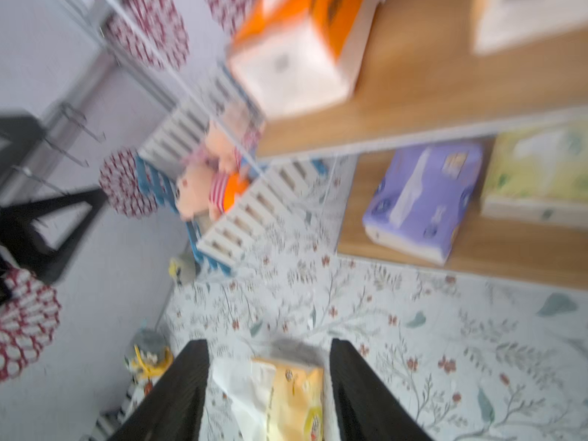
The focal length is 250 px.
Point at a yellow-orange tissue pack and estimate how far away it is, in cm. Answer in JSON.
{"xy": [274, 390], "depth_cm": 31.9}
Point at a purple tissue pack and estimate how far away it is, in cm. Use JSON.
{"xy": [413, 217], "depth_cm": 32.2}
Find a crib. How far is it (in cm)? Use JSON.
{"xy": [220, 240], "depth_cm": 50.6}
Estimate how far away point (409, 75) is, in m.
0.190
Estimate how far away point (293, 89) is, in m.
0.230
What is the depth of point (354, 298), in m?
0.381
